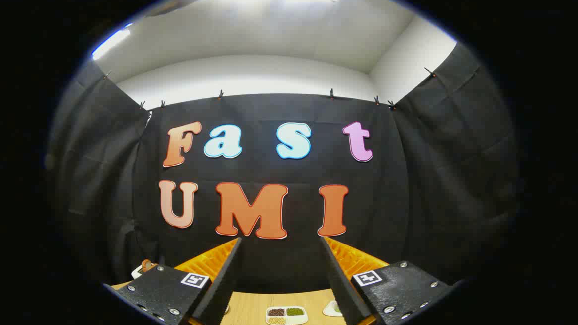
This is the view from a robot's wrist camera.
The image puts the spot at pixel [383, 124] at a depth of 0.909 m.
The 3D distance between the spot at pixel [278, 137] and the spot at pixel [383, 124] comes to 0.684 m.
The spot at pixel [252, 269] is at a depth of 0.624 m.
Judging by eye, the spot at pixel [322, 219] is 0.720 m from the camera.
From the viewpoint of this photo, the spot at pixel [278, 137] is 0.842 m away.
